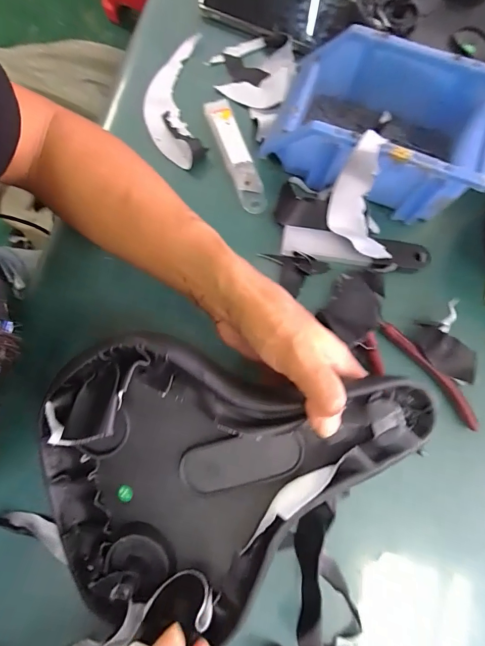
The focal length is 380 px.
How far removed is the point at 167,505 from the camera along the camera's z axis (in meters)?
0.244

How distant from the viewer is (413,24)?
0.372 metres

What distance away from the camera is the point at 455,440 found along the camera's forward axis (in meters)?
0.322

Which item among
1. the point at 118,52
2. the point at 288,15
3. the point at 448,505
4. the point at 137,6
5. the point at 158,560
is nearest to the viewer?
the point at 158,560

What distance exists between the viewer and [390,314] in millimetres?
339

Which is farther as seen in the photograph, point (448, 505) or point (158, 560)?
point (448, 505)

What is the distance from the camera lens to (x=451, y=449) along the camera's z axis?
0.319 meters

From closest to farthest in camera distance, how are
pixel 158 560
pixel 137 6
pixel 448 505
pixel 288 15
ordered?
pixel 158 560 → pixel 448 505 → pixel 288 15 → pixel 137 6

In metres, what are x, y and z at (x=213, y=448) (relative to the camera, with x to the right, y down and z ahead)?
(-0.019, 0.076, 0.236)

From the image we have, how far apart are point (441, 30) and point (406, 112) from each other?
92mm

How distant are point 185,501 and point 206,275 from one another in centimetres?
14.4

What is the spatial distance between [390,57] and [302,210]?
0.156 meters

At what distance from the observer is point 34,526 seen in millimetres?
278

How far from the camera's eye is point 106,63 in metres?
0.837

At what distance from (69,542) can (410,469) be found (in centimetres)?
25.3

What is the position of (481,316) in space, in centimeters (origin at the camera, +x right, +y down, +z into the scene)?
(20.9, -0.7, 35.1)

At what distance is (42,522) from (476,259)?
432 millimetres

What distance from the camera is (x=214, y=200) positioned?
362 mm

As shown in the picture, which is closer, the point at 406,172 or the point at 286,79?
the point at 406,172

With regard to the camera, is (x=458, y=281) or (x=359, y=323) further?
(x=458, y=281)

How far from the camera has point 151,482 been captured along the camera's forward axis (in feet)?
0.806

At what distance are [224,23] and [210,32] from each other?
0.75 inches

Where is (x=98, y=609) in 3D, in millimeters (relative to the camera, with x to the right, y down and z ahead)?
(-91, 179, 240)
